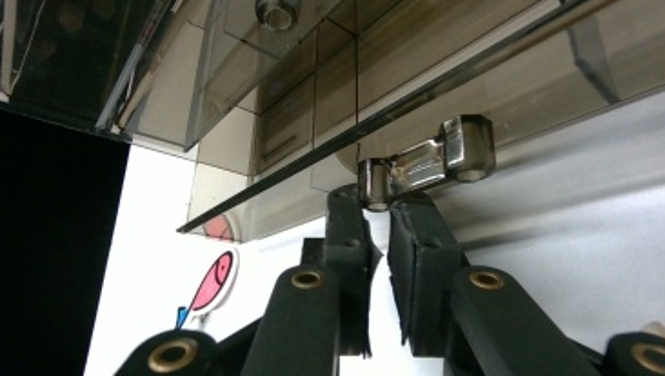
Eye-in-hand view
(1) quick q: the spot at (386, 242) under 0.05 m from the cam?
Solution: Nope.
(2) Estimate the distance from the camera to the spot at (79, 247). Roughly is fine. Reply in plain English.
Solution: The spot at (79, 247) sits about 0.49 m away.
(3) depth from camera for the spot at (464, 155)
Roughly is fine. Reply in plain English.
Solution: I'd say 0.07 m.
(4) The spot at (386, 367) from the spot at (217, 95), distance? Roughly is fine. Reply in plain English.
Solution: The distance is about 0.10 m.
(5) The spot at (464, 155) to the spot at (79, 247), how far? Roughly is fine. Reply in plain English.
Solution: roughly 0.54 m
